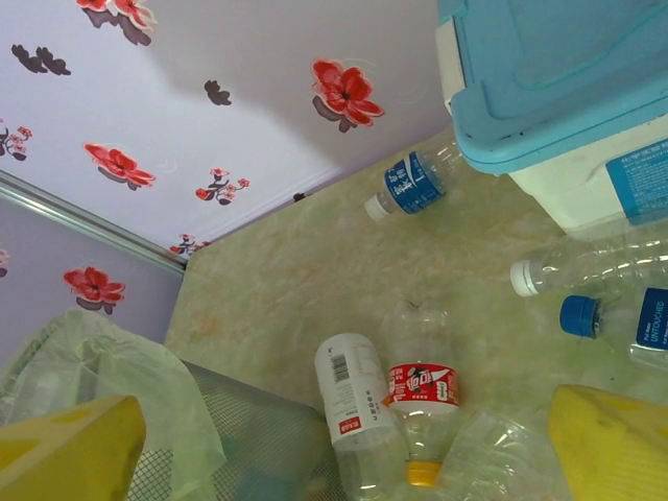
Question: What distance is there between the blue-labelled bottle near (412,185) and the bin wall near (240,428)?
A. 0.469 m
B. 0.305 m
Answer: B

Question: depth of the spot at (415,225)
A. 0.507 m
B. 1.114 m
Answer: A

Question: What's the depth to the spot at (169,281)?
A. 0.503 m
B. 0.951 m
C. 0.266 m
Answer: B

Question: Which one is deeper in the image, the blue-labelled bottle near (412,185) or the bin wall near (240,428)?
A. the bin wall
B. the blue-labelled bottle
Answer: B

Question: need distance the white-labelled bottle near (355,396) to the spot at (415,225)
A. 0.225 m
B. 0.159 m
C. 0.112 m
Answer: A

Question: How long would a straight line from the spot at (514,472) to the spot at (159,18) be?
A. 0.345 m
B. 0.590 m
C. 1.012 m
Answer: B

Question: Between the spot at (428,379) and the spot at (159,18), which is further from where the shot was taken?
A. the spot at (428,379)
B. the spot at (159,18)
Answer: B

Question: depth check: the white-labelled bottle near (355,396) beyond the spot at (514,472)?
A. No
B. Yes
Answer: B

